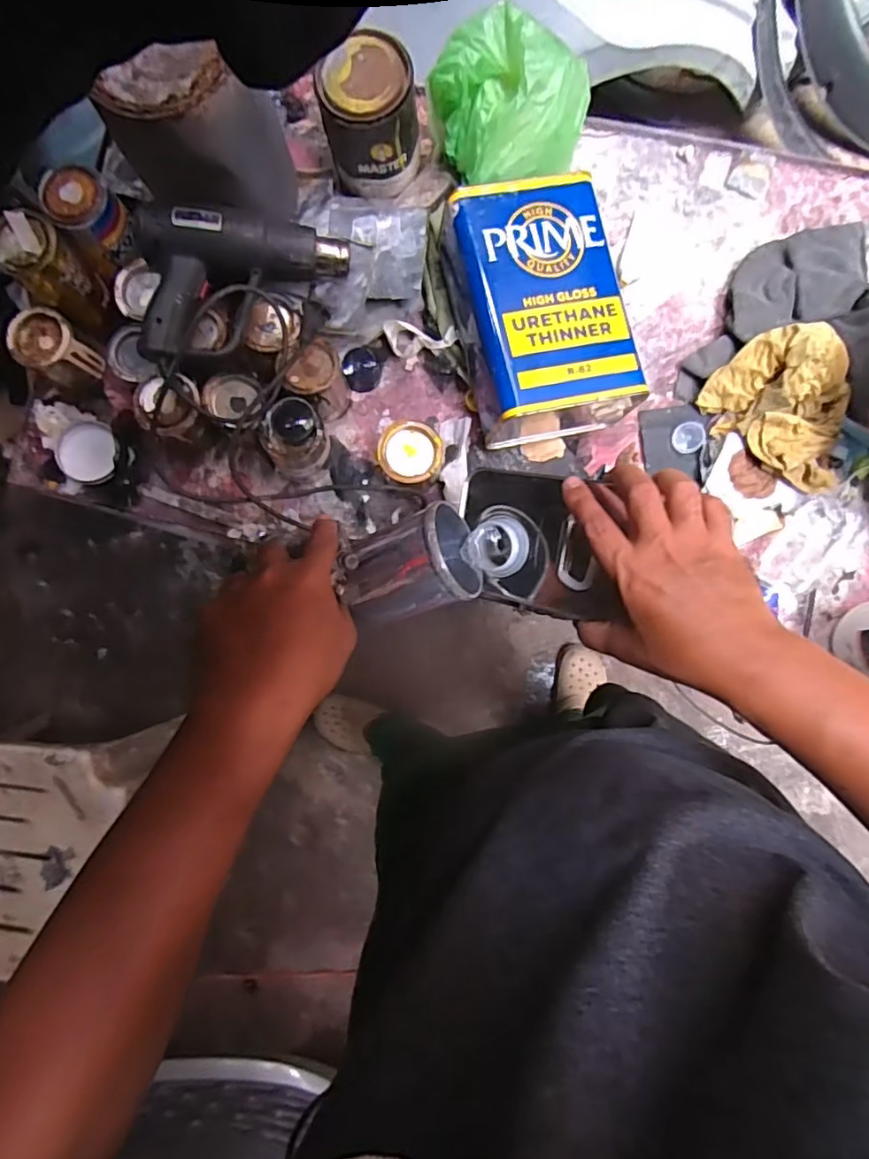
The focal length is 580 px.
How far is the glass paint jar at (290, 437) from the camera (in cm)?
67.4
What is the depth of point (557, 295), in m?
0.592
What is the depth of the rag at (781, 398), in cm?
65.3
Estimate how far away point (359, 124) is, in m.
0.614
